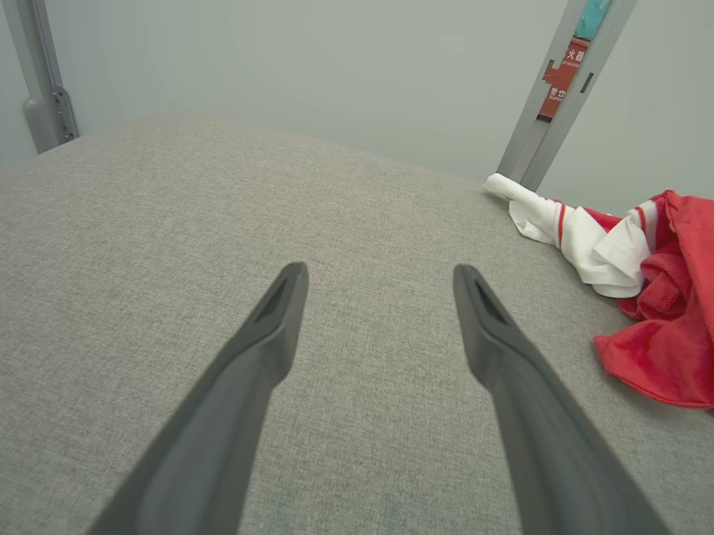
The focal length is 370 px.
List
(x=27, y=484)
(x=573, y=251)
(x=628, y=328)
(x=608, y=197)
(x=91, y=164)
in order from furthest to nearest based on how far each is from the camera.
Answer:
1. (x=608, y=197)
2. (x=91, y=164)
3. (x=573, y=251)
4. (x=628, y=328)
5. (x=27, y=484)

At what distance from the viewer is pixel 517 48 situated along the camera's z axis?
1.981ft

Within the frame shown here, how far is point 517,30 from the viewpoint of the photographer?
0.588 m

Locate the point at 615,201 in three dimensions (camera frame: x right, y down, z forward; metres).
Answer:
(0.544, -0.139, 0.731)

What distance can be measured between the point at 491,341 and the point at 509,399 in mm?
13

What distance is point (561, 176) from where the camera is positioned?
722mm

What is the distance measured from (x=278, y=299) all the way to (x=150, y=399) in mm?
137

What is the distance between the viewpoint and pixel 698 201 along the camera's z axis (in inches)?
9.56

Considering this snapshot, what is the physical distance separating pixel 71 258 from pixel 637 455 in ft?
1.201

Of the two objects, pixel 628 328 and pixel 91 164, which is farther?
pixel 91 164

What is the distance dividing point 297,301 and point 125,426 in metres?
0.141

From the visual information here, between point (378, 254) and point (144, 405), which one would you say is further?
point (378, 254)

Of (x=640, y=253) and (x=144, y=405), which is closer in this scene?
(x=144, y=405)

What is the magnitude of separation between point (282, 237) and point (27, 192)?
0.696ft

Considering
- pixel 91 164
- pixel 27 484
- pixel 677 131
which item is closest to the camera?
pixel 27 484

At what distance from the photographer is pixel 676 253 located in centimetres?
24.3

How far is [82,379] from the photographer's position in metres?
0.185

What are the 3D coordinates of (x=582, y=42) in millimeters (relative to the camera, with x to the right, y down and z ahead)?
(391, -391, 589)

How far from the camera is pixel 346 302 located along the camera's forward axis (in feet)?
0.799

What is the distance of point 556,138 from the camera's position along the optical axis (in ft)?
2.235

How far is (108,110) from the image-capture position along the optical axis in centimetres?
79.8

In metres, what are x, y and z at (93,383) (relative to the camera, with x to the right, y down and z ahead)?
(-0.133, 0.059, 0.184)

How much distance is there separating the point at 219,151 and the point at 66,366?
26.0 cm
